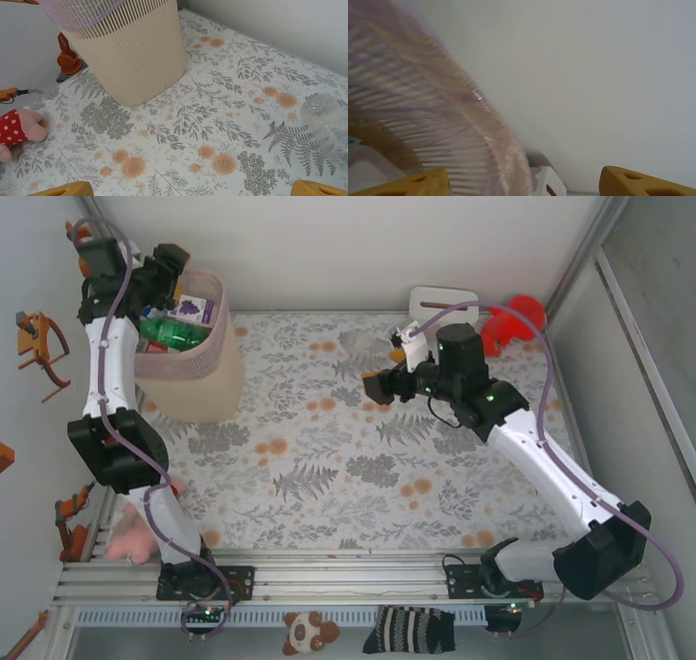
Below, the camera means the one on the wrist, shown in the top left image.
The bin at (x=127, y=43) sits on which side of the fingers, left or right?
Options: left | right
left

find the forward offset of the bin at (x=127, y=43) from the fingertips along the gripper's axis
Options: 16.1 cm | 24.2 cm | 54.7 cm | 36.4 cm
36.4 cm

